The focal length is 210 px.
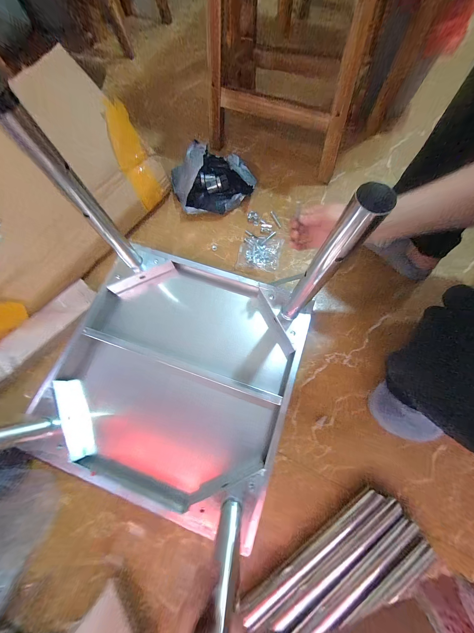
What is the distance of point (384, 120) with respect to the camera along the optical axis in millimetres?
736

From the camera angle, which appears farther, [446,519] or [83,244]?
[83,244]

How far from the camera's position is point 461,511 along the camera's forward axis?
39.0 centimetres

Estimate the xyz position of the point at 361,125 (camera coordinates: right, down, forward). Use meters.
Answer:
(0.432, -0.659, 0.740)

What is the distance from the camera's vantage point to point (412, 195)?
301 mm

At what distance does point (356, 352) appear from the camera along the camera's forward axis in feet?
1.60

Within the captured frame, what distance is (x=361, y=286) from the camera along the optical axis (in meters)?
0.53

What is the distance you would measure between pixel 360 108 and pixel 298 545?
115.0cm

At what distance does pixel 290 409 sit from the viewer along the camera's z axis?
0.45 metres

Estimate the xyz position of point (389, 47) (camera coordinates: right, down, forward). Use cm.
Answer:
(38.4, -67.6, 53.8)

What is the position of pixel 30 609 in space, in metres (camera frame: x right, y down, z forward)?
(-0.361, 0.511, 0.374)

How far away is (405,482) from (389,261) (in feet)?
1.57

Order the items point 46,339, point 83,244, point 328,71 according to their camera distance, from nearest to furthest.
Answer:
point 46,339
point 83,244
point 328,71

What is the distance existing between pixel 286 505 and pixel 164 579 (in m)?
0.24

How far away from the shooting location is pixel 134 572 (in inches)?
14.44

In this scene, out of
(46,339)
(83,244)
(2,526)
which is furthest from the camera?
(83,244)

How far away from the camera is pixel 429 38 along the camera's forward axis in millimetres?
533

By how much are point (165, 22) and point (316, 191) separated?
1.10 m

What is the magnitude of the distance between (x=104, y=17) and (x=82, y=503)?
153.6 cm

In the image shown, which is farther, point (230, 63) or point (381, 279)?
point (230, 63)

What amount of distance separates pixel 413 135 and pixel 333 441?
91.1 centimetres

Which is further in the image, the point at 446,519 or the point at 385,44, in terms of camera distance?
the point at 385,44

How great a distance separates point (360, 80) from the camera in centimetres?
61.4
